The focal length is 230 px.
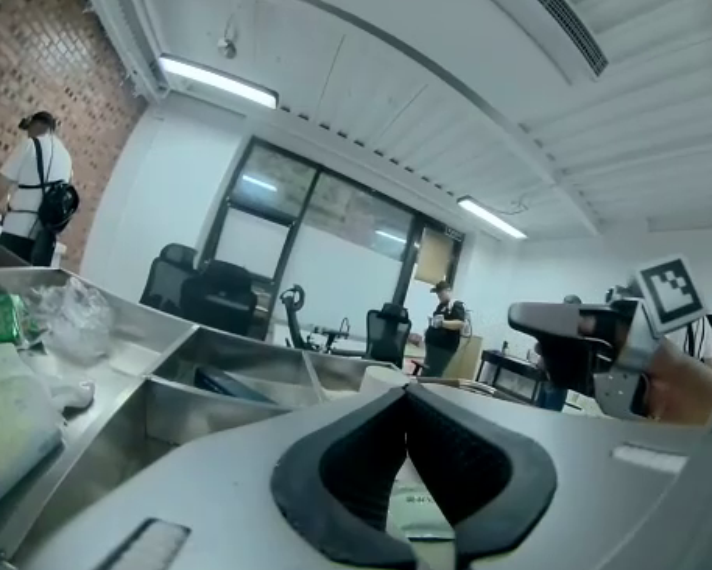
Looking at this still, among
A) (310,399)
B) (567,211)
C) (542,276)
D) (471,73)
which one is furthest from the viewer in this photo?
(542,276)

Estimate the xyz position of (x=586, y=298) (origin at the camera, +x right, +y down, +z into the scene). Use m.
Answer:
(2.904, 0.260, 2.164)

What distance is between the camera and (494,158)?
74.87 inches

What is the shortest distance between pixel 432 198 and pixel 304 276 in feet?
6.456

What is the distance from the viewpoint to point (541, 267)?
287.6 cm

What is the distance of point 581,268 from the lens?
7.450 ft

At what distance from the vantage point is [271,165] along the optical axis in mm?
2739

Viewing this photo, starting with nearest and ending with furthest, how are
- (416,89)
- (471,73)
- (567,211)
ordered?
(471,73) < (416,89) < (567,211)

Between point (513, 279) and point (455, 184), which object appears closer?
point (455, 184)

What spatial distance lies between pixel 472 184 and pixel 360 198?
4.926 feet

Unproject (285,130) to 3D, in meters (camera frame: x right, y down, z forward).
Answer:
(-0.855, -1.730, 2.338)

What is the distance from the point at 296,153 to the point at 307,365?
3077mm

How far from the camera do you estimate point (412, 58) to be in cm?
103.2

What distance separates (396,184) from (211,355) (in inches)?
119.88

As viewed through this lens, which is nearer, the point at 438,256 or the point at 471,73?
the point at 471,73

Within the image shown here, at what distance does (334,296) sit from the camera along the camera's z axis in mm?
3085

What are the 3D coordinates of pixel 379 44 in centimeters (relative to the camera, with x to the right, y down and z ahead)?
(8.2, -147.3, 101.5)

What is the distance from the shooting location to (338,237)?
9.998 feet

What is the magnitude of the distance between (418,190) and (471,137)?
1.104 m

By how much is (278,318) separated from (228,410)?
2.835 m

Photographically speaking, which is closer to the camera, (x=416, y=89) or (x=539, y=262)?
(x=416, y=89)

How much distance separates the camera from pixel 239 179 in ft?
8.710

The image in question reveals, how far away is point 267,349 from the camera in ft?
1.469
